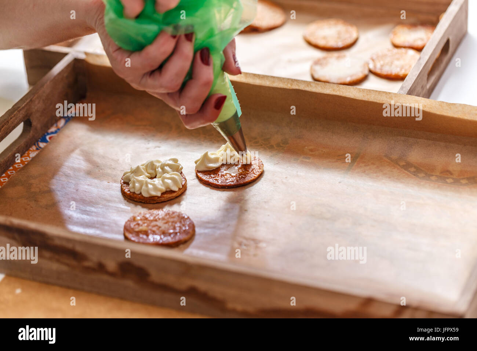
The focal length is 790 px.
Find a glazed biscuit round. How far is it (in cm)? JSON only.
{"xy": [232, 174], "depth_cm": 74.6}
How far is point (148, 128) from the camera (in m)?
0.82
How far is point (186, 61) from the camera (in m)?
0.63
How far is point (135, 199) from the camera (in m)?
0.72
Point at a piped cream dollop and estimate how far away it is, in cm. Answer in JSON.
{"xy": [154, 177], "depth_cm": 74.4}
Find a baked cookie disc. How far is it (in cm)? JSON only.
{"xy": [159, 228], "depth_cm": 67.9}
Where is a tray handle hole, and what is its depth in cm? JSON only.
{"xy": [438, 63], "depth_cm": 87.7}
